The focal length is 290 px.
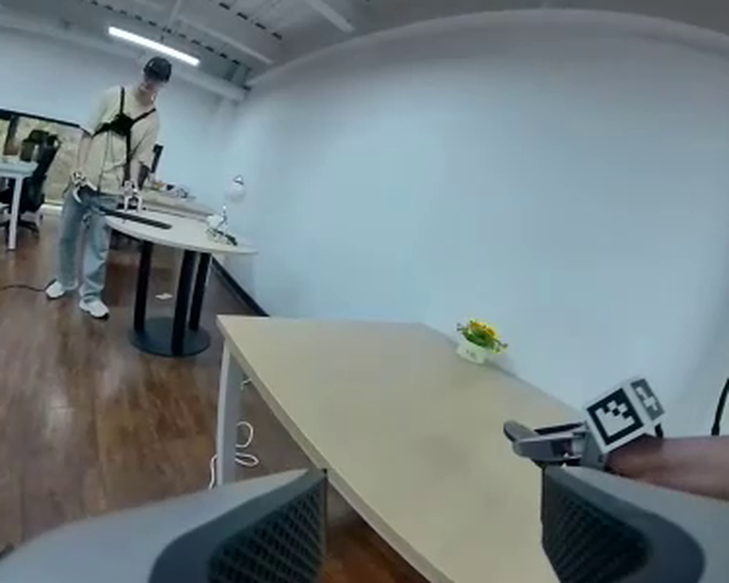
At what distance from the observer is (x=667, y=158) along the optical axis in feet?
2.431

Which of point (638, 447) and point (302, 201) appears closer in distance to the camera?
point (638, 447)

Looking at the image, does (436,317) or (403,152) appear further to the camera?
(403,152)

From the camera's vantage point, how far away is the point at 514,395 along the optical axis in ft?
2.936

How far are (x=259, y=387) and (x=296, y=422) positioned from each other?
152mm

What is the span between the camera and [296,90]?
10.122 feet

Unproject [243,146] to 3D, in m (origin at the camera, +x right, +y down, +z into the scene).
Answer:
(-1.669, -1.948, 3.901)

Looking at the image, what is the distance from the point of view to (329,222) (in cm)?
222.2

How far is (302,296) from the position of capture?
2.381 m

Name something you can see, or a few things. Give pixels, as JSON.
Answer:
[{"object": "wooden floor", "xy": [53, 422]}]

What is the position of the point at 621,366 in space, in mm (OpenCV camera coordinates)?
(956, 262, 807)

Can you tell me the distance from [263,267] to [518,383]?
256.7 cm

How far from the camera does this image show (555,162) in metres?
1.097

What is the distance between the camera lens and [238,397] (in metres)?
0.864

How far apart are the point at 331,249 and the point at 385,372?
1494 mm

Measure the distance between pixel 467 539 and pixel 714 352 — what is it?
1.123 metres

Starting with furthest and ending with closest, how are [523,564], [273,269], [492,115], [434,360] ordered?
1. [273,269]
2. [492,115]
3. [434,360]
4. [523,564]

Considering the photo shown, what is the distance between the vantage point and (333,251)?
214.7 cm
